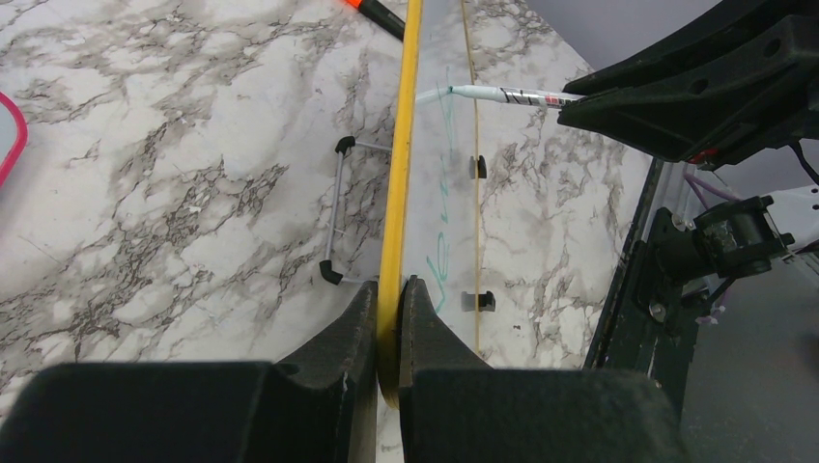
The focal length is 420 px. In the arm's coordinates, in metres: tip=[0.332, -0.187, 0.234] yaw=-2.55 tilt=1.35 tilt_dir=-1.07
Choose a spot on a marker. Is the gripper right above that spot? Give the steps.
Marker: at (552, 100)
Going straight down, the gripper lands at: (292, 373)
Gap right in the picture ≈ 0.113 m
Gap up in the picture ≈ 0.148 m
Picture right, in the arm's axes = (cos(yaw), sin(yaw)) = (cos(-2.55), sin(-2.55)) = (-0.830, -0.558)
Picture up, in the arm's axes = (-sin(yaw), cos(yaw)) = (0.558, -0.830)
Move = gap right × picture right + gap up × picture up = 0.113 × (-0.830, -0.558) + 0.148 × (0.558, -0.830) = (-0.011, -0.186) m
Goal = tip + move = (0.332, -0.187) + (-0.011, -0.186) = (0.321, -0.373) m
Distance to move = √((-0.011)² + (-0.186)²) = 0.186 m
Lined up (within 0.02 m)? 0.186 ≥ 0.02, so no
